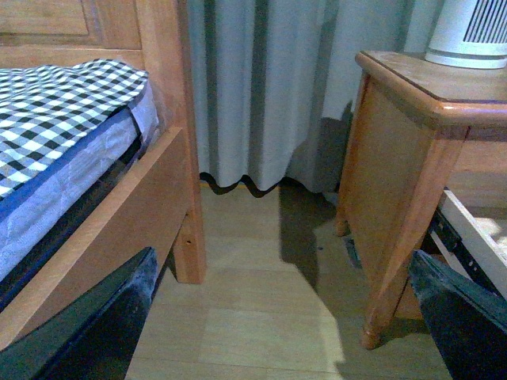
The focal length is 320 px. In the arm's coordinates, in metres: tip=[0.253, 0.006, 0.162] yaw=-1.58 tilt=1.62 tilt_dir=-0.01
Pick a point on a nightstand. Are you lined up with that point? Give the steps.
Nightstand: at (396, 159)
Spot straight below the gripper: below the image
Offset right in the image ≈ 0.216 m
Offset up in the image ≈ 0.376 m
Image right, in the arm's axes = (cos(yaw), sin(yaw)) = (cos(-1.58), sin(-1.58)) = (-0.009, -1.000)
Image up, in the arm's axes = (-sin(yaw), cos(yaw)) = (1.000, -0.009)
Move = offset right * image right + offset up * image up = 0.216 * (-0.009, -1.000) + 0.376 * (1.000, -0.009) = (0.374, -0.219) m
Goal = tip + move = (0.253, 0.006) + (0.374, -0.219) = (0.627, -0.213) m
Length of the move = sqrt(0.374^2 + (-0.219)^2) = 0.433 m
Lined up (within 0.02 m)? 0.433 >= 0.02, so no
